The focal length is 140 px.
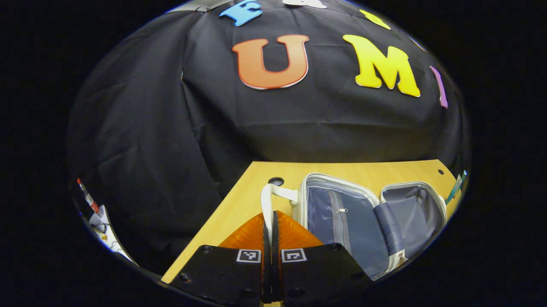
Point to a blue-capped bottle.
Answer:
(455, 187)

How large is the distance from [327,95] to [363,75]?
180 mm

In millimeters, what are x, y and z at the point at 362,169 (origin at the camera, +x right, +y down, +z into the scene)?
(351, 58, 446)

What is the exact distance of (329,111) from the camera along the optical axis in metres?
0.430

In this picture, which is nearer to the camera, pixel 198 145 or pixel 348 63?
pixel 348 63

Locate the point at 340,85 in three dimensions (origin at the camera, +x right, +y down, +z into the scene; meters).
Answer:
(0.239, -0.279, 0.377)

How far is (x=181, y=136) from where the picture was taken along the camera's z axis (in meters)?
0.499

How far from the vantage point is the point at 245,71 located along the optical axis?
434 mm

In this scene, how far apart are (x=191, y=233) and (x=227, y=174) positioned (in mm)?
503

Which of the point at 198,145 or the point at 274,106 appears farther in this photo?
the point at 198,145

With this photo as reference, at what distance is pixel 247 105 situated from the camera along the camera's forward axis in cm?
48.8

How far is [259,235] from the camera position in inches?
3.60

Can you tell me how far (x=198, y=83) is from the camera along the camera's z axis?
1.486ft

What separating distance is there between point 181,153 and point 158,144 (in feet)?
0.404

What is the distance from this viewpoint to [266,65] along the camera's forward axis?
411 mm

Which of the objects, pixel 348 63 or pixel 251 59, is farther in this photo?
pixel 251 59

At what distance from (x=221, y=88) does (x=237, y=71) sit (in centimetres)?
10.5

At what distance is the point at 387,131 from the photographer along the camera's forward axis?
38.7 centimetres
